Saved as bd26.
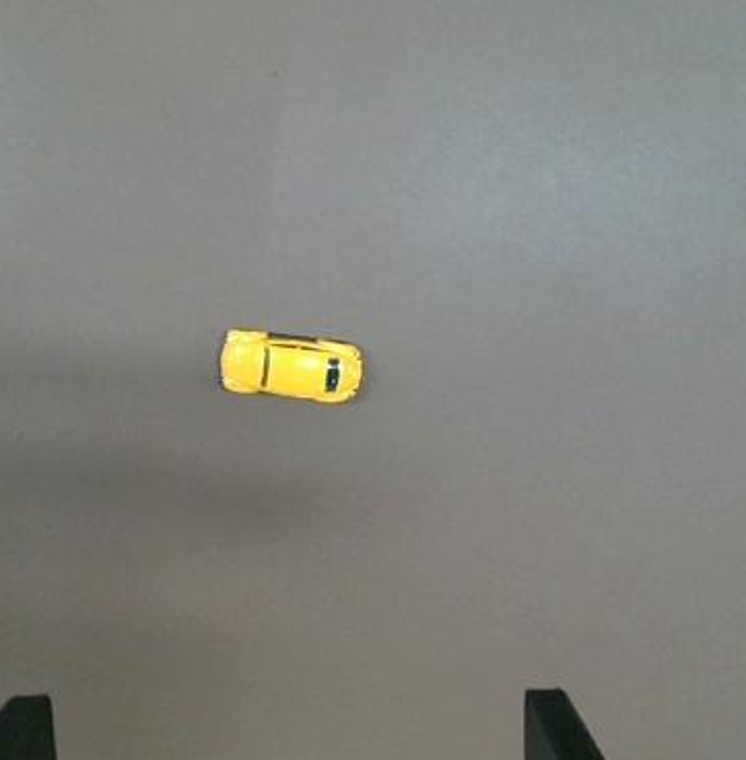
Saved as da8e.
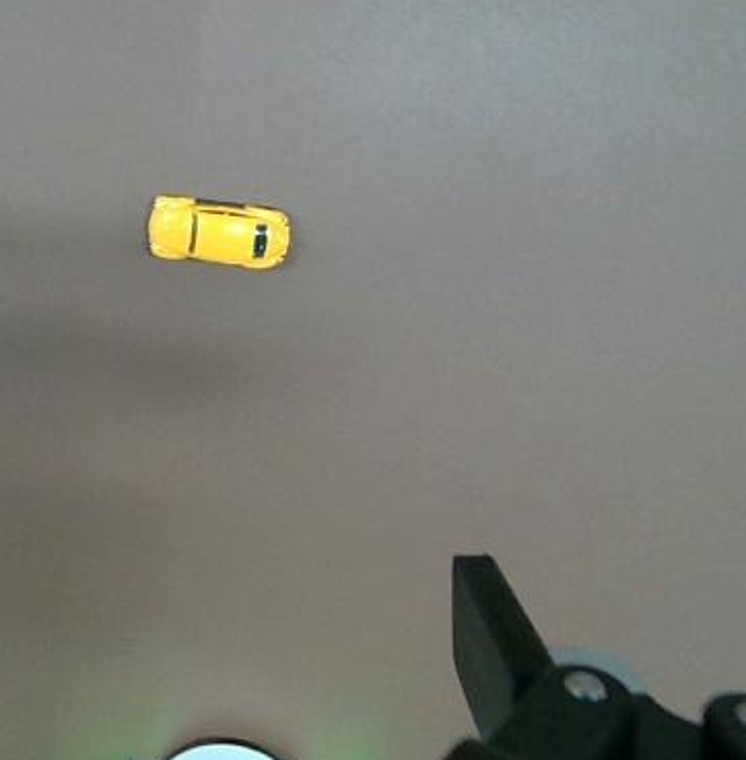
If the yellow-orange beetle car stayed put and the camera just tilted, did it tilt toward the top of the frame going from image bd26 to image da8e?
no
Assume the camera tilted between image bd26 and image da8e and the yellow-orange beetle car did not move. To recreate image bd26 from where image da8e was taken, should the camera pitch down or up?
up
